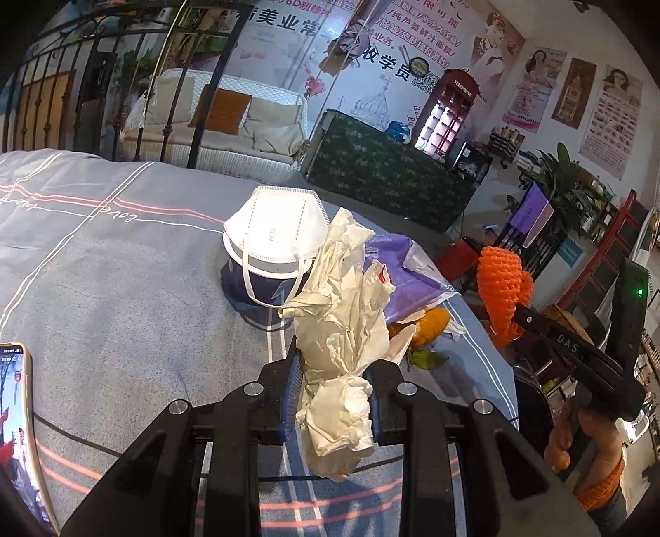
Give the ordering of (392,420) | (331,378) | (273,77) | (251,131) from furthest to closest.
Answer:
1. (273,77)
2. (251,131)
3. (331,378)
4. (392,420)

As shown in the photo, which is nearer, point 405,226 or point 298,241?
point 298,241

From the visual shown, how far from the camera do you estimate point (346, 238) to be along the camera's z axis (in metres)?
0.13

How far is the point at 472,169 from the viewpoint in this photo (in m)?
2.55

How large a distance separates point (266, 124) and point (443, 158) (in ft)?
6.99

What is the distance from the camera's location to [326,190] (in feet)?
7.58

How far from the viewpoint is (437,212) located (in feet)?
8.84

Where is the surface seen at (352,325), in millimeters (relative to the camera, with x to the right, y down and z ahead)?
(9, 20, 107)

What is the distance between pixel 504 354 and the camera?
5.287 feet

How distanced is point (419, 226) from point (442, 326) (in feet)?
8.38

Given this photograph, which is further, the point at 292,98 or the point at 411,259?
the point at 292,98

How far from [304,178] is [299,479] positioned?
2.46 metres

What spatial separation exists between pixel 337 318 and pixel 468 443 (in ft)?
0.23

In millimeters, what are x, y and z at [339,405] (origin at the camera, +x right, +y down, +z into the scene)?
(3, 46, 82)

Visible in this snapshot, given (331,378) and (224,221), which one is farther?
(224,221)

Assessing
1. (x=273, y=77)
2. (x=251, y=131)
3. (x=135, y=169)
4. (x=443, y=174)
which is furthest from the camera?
(x=443, y=174)

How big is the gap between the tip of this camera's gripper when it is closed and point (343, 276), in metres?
0.04

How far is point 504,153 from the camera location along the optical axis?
213.0 centimetres

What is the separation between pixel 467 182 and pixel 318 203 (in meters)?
3.00

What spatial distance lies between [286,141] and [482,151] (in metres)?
2.50

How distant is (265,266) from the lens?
0.726 ft

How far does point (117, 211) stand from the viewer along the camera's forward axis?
258 mm

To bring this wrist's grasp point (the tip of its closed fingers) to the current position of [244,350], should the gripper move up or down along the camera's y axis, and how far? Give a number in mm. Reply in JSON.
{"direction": "down", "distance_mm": 28}

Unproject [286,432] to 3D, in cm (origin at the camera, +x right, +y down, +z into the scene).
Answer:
(-1.4, 4.7, 6.6)

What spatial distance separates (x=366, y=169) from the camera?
2.25 m

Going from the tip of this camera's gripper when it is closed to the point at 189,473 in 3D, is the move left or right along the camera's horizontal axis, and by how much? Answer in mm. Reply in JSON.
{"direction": "left", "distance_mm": 40}

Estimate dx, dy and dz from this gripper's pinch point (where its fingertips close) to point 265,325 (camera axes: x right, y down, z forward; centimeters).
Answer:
(-6.3, 1.2, 10.8)
